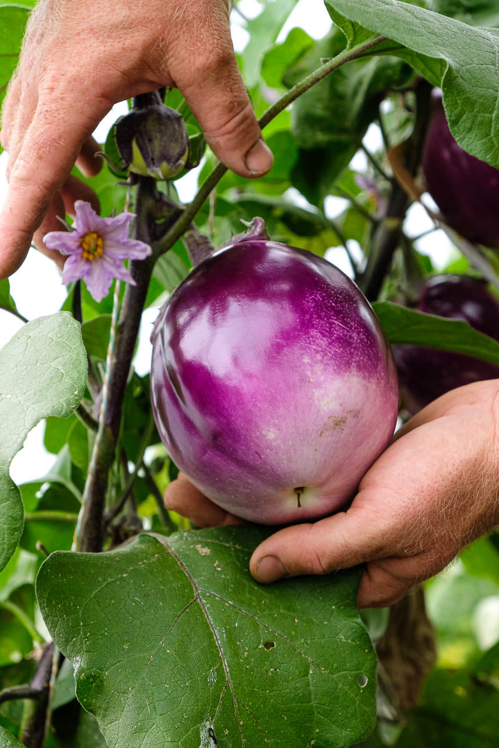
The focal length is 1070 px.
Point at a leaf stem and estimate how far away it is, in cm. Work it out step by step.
Position in the image: (261, 121)
Opposite edges: (158, 242), (378, 36)
Apparent span = sqrt((378 - 158)**2 + (242 - 36)**2) = 301 px
Actual span ~ 13.9 cm
Depth = focal length * actual span / apparent span = 1070 * 13.9 / 301 = 49.4 cm
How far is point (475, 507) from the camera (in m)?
0.491
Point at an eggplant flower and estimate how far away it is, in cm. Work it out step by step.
Position in the image: (97, 249)
Opposite edges: (45, 234), (142, 258)
Apparent span = sqrt((142 - 45)**2 + (258 - 234)**2) = 100 px
Actual span ~ 4.6 cm
Depth = focal length * actual span / apparent span = 1070 * 4.6 / 100 = 49.2 cm
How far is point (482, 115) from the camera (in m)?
0.444
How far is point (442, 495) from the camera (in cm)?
47.1
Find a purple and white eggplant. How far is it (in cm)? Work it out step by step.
Position in the image: (272, 382)
Opposite edges: (239, 239), (304, 519)
Apparent span = sqrt((304 - 239)**2 + (519 - 239)**2) = 287 px
Actual span ~ 12.2 cm
Depth = focal length * actual span / apparent span = 1070 * 12.2 / 287 = 45.5 cm
